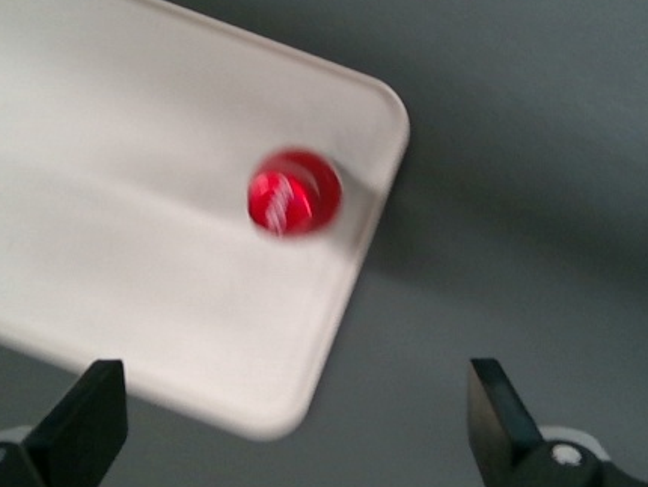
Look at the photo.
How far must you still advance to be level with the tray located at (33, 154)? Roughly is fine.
About 27 cm, forward only.
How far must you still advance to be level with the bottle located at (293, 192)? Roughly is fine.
About 17 cm, forward only.
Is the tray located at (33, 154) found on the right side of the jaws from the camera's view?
Nope
